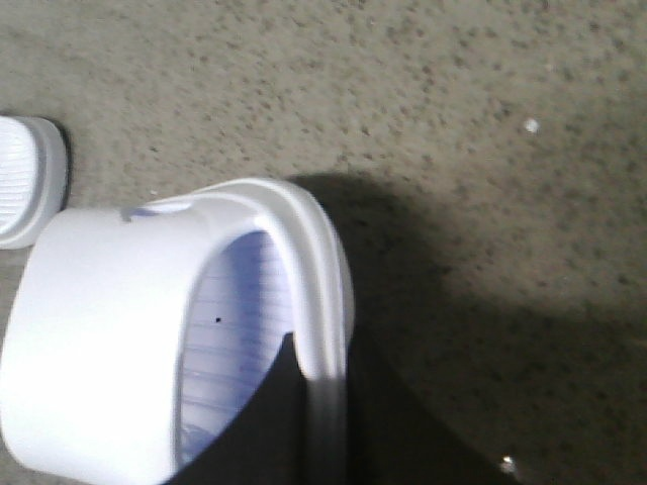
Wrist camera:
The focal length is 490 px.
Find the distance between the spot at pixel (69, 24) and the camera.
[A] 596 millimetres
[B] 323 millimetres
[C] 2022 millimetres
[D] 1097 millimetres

[B] 323 millimetres

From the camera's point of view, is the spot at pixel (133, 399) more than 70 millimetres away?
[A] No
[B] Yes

[B] Yes

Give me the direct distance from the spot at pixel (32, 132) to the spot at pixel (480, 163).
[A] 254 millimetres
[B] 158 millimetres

[A] 254 millimetres

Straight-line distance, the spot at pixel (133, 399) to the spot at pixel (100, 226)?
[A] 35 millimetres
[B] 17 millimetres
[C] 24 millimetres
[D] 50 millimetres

[D] 50 millimetres

